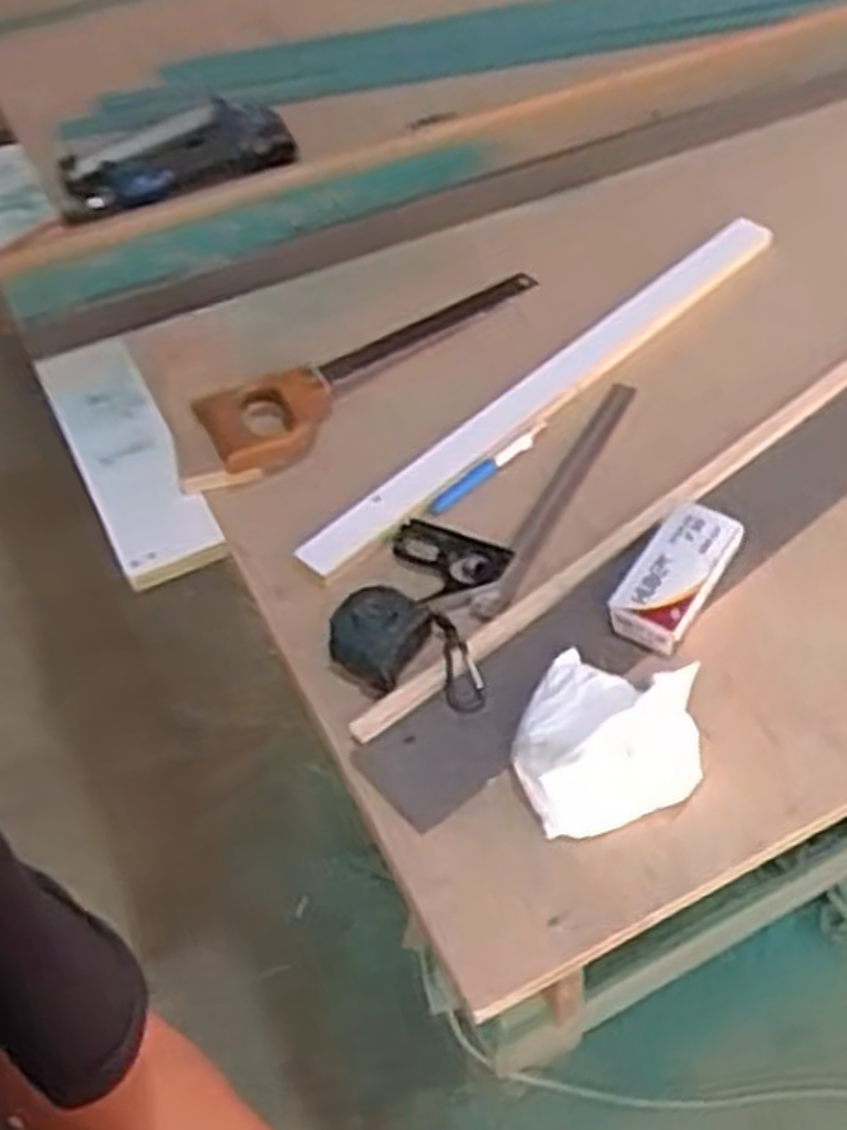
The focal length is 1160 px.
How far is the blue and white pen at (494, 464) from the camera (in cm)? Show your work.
Opposite edges: (429, 512), (544, 424)
Actual size across the view ≈ 12.8 cm
Size in the image = sqrt((544 - 429)^2 + (512 - 424)^2) = 145 px
Depth = focal length * actual size / size in the image = 1160 * 12.8 / 145 = 102.4 cm
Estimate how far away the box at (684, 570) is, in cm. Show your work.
Opposite edges: (717, 510), (630, 641)
Actual size across the view ≈ 12.5 cm
Size in the image = sqrt((717 - 630)^2 + (641 - 510)^2) = 157 px
Depth = focal length * actual size / size in the image = 1160 * 12.5 / 157 = 92.4 cm
